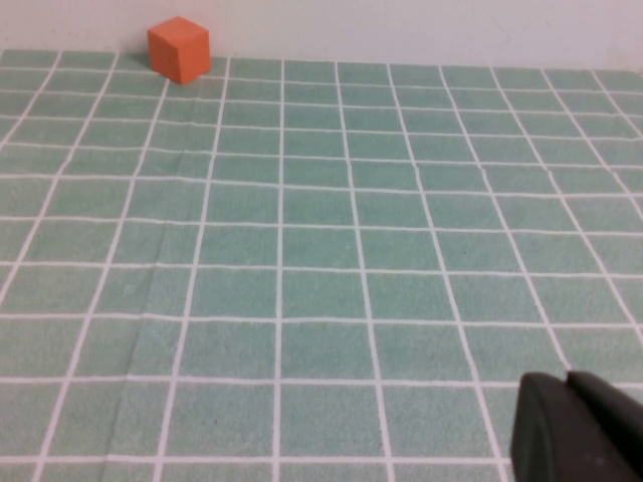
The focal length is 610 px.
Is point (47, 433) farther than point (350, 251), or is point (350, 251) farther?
point (350, 251)

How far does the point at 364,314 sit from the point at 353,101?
9.70 inches

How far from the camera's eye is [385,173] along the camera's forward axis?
0.440 metres

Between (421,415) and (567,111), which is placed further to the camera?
(567,111)

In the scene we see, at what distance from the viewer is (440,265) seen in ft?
1.208

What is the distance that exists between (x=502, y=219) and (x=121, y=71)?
33.7cm

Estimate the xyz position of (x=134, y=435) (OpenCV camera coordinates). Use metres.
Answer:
(-0.077, 0.081, 0.264)

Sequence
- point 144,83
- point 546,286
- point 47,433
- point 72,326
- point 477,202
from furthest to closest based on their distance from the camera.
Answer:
point 144,83 > point 477,202 > point 546,286 > point 72,326 > point 47,433

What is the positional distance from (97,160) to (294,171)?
0.444ft

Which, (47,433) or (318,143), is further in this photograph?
(318,143)

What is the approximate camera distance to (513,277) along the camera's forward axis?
0.366 metres

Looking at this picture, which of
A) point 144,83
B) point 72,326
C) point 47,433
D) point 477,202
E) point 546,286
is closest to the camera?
point 47,433

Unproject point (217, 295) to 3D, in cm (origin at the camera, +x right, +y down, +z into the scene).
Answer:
(-5.2, 2.6, 33.1)

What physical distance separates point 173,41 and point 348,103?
0.495 ft

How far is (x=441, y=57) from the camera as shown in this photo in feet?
1.892

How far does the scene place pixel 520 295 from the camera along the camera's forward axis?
0.355 meters

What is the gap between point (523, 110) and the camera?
1.733ft

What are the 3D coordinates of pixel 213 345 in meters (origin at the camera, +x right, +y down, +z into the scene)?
(-0.050, 0.049, 0.304)

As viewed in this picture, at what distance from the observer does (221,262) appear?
0.352 m

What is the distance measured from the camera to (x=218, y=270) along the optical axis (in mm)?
346

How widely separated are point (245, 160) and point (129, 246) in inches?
4.63

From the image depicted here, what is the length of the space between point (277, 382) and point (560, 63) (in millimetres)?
463

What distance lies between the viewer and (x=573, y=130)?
0.509 metres
